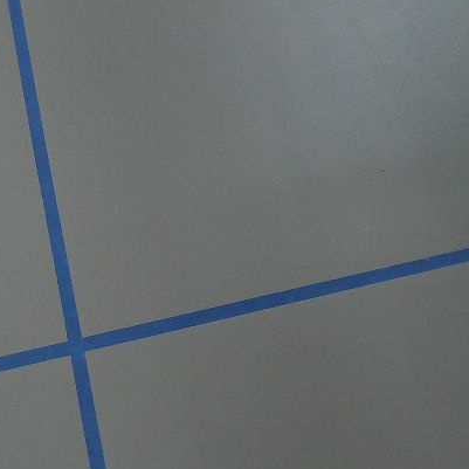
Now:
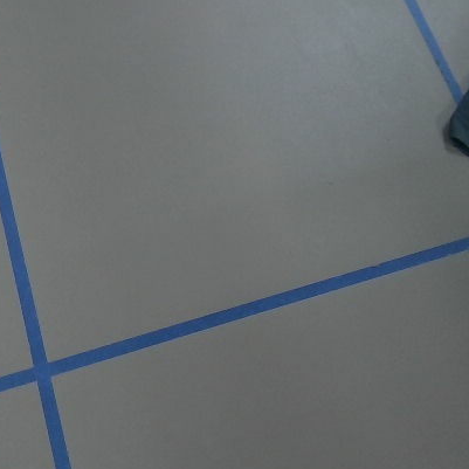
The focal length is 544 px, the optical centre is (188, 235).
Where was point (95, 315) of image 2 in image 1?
[132, 292]
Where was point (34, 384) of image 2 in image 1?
[67, 358]
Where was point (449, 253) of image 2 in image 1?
out of view
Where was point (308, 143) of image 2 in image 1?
[360, 126]
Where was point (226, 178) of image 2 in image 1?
[273, 158]
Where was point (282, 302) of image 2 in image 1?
[325, 291]
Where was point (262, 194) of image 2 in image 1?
[310, 177]
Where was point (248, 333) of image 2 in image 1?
[288, 321]
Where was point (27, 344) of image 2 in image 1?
[61, 317]
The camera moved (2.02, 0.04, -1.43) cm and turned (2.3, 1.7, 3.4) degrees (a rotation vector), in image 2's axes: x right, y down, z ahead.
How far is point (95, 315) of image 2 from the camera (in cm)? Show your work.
Same point in image 1: (132, 292)
Lens distortion: small
Without the rotation = (132, 292) rotated by (-2.3, -1.7, -3.4) degrees = (119, 318)
Parallax in x = 119 - 95 = 24 px
Pixels from centre = 119 - 188 = -69 px
Depth = (focal length × move right - pixels from centre × move ahead) / parallax = (544 × 2.02 - (-69) × (-1.43)) / 24 = (1098.88 - 98.67) / 24 = 1000.21 / 24 = 41.7 cm
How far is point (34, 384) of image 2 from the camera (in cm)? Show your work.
Same point in image 1: (67, 358)
Lens distortion: small
Without the rotation = (67, 358) rotated by (-2.3, -1.7, -3.4) degrees = (57, 390)
Parallax in x = 57 - 34 = 23 px
Pixels from centre = 57 - 188 = -131 px
Depth = (focal length × move right - pixels from centre × move ahead) / parallax = (544 × 2.02 - (-131) × (-1.43)) / 23 = (1098.88 - 187.33) / 23 = 911.55 / 23 = 39.6 cm
